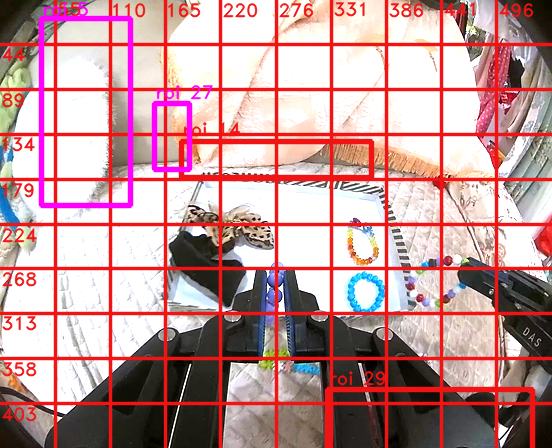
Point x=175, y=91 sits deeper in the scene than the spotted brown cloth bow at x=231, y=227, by 8.2cm.
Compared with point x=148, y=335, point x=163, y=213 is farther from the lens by 12.2cm.
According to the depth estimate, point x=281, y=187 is 36.7cm from the camera.
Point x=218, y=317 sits 7.8cm from the camera.
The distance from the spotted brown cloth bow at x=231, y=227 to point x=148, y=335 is 18.3cm.
